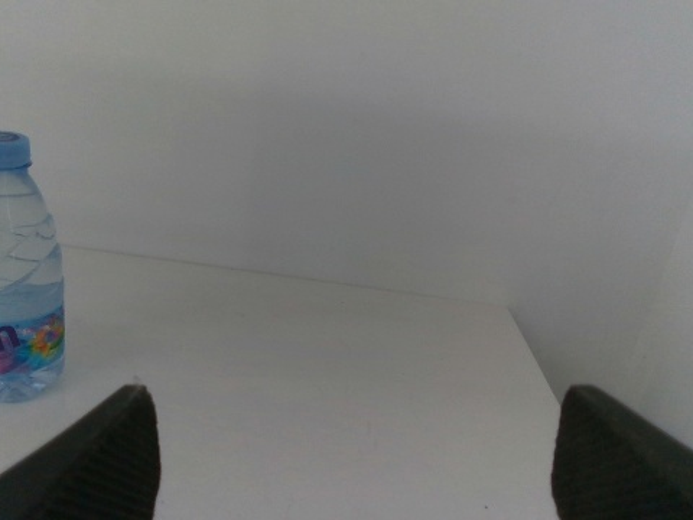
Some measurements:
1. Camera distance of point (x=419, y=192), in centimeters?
63.1 centimeters.
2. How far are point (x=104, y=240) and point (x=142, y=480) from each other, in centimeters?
56.9 centimeters.
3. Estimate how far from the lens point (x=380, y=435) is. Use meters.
0.447 meters.
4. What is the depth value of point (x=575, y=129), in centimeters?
61.2 centimeters.
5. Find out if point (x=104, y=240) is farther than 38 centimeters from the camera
Yes.
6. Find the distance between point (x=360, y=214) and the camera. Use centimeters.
63.6 centimeters.
